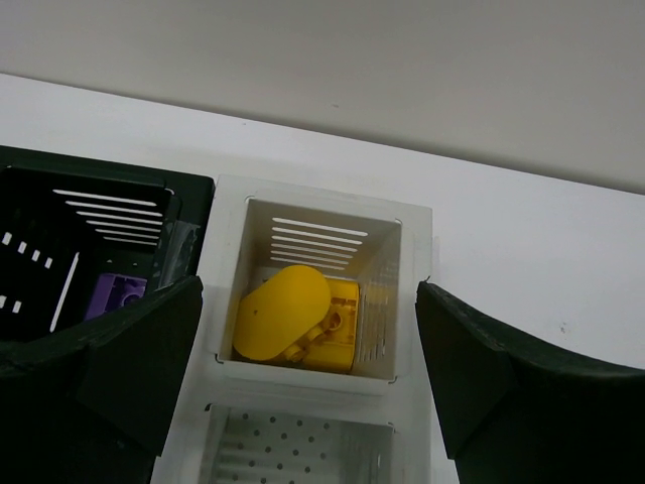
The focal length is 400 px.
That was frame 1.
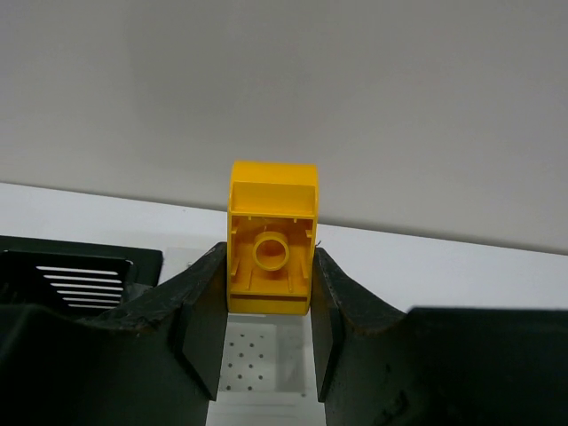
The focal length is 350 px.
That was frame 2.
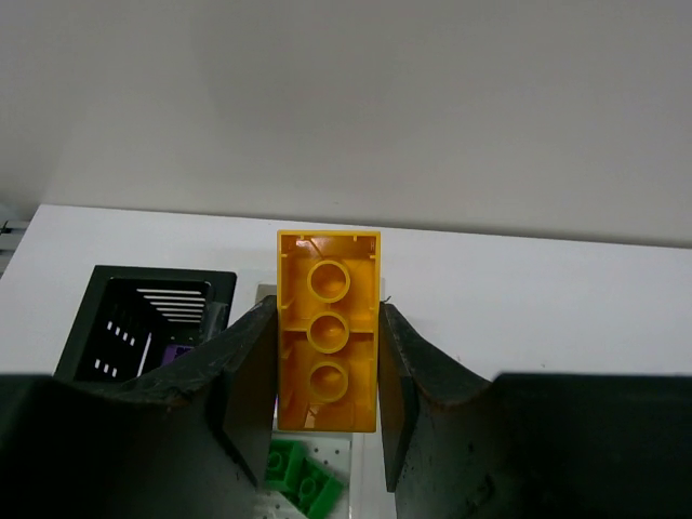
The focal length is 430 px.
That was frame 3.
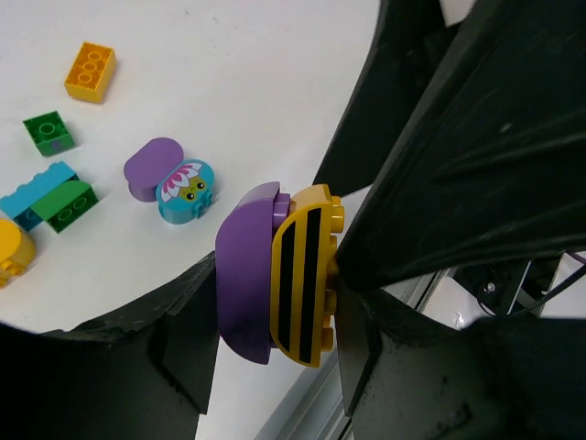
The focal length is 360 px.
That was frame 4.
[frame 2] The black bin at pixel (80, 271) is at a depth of 9.0 inches.
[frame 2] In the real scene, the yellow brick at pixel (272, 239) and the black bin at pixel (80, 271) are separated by 6.6 inches, point to point.
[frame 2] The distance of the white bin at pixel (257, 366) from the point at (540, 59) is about 12.9 inches.
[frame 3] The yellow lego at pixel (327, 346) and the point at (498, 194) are 13.4 inches apart.
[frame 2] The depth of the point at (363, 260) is 16.0 inches.
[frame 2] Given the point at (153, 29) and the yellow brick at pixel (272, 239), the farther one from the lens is the point at (153, 29).
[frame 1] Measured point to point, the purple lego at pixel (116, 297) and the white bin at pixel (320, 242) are 5.3 inches apart.
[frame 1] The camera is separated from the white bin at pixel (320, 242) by 8.9 inches.
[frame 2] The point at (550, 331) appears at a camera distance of 1.3 inches.
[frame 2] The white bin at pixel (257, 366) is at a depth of 11.6 inches.
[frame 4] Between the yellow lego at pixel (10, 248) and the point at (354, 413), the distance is 12.3 inches.
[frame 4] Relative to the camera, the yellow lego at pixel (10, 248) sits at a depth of 11.3 inches.
